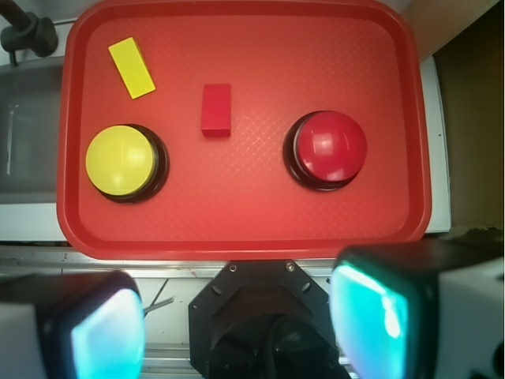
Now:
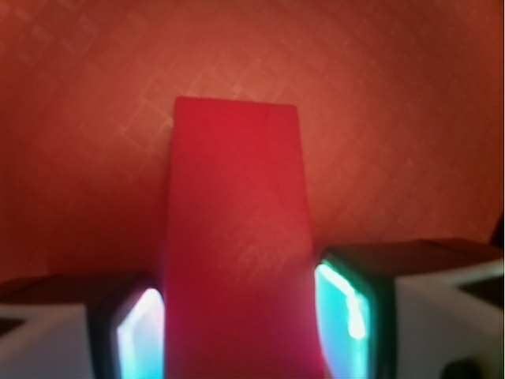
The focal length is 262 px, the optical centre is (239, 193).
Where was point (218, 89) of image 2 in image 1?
[225, 81]
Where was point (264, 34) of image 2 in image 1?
[237, 71]
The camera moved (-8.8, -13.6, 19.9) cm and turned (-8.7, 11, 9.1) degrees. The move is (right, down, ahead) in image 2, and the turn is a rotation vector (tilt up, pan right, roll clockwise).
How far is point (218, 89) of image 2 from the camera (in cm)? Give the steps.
In image 1: (225, 81)
Lens distortion: small
With the camera's turn undone = (225, 81) rotated by (8.7, -11, -9.1) degrees = (147, 33)
Parallax in x = 147 - 218 = -71 px
Pixels from centre = 147 - 239 = -92 px
Depth = (focal length · move right - pixels from centre · move ahead) / parallax = (262 · (-8.8) - (-92) · 19.9) / (-71) = (-2305.6 - (-1830.8)) / (-71) = -474.8 / (-71) = 6.7 cm
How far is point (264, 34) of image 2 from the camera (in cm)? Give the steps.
In image 1: (237, 71)
Lens distortion: small
With the camera's turn undone = (237, 71) rotated by (8.7, -11, -9.1) degrees = (158, 20)
Parallax in x = 158 - 264 = -106 px
Pixels from centre = 158 - 239 = -81 px
Depth = (focal length · move right - pixels from centre · move ahead) / parallax = (262 · (-8.8) - (-81) · 19.9) / (-106) = (-2305.6 - (-1611.9)) / (-106) = -693.7 / (-106) = 6.5 cm
